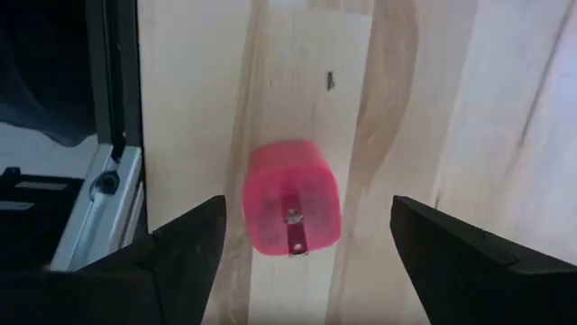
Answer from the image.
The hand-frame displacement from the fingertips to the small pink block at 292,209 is 0.8 centimetres to the left, 0.5 centimetres up and 0.7 centimetres back.
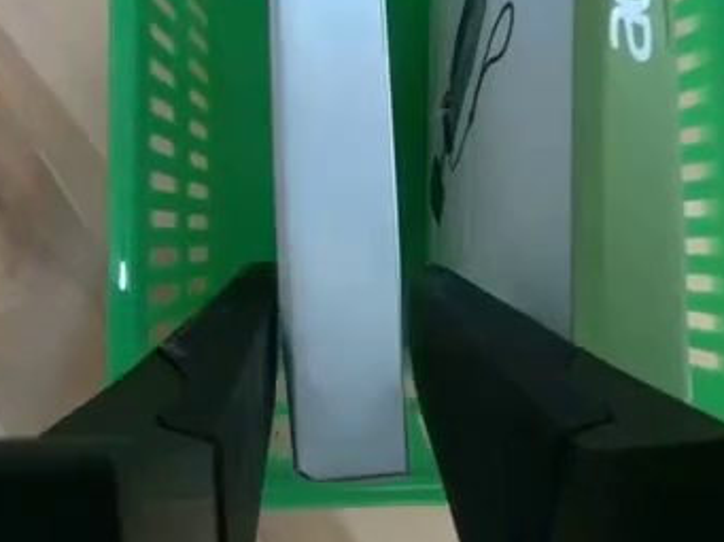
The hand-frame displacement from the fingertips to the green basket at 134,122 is 3.7 centimetres to the left, 2.4 centimetres up and 1.9 centimetres forward.
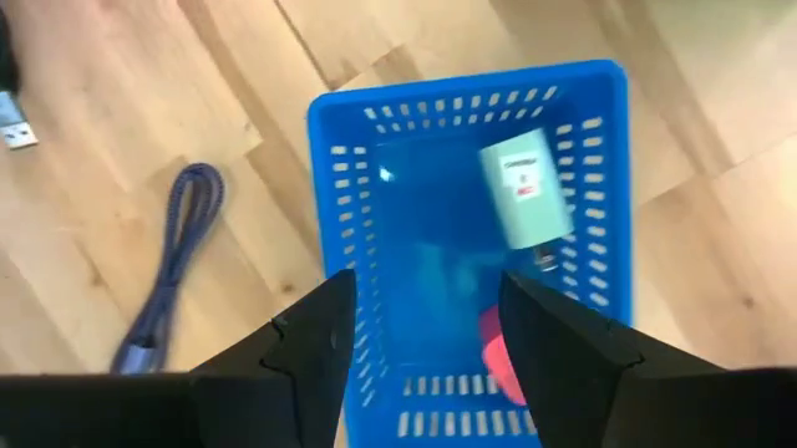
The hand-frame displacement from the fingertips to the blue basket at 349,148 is 3.1 centimetres to the left, 2.4 centimetres up and 8.0 centimetres forward.
